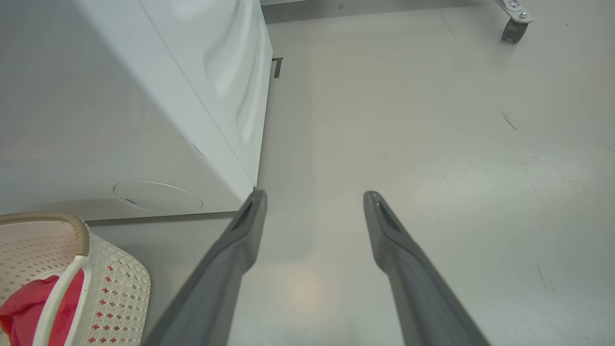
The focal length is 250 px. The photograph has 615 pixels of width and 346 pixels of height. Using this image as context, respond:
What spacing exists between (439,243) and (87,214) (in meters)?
0.519

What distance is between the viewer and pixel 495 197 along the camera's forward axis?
1.175ft

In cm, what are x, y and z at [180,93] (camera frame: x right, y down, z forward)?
(-11.4, -7.2, 21.9)

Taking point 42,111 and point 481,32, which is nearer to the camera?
point 42,111

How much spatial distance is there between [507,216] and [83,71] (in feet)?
1.606

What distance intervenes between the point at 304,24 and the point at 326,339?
744 millimetres

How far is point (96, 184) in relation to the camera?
0.288 m

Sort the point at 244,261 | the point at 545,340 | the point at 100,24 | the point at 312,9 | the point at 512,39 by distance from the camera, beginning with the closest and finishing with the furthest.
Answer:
the point at 244,261, the point at 100,24, the point at 545,340, the point at 512,39, the point at 312,9

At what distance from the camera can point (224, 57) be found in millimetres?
318

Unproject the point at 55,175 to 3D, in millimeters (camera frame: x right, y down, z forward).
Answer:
(-291, 3, 269)

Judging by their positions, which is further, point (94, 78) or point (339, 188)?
point (339, 188)

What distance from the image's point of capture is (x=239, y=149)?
1.126ft

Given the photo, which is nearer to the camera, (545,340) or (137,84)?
(137,84)

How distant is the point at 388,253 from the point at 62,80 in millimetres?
238

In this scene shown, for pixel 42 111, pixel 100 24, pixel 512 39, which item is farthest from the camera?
pixel 512 39

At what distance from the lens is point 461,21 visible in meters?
0.616

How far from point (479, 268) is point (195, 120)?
379 millimetres

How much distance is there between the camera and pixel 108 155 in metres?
0.241

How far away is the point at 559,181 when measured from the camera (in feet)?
1.176

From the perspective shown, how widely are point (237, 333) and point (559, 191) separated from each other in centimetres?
49.3

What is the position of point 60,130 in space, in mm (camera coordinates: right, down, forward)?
(-219, -38, 207)

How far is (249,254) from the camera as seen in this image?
3.08 inches

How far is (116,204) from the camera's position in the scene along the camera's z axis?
1.109 ft
